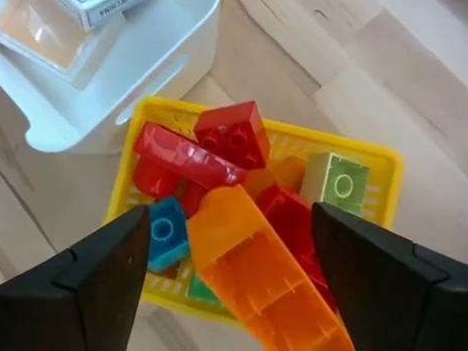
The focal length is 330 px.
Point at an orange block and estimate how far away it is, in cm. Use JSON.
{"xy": [247, 269], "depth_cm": 12.2}
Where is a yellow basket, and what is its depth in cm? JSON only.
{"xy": [297, 141], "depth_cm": 18.8}
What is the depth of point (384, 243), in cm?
7.5
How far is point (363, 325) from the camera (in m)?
0.079
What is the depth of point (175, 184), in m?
0.188
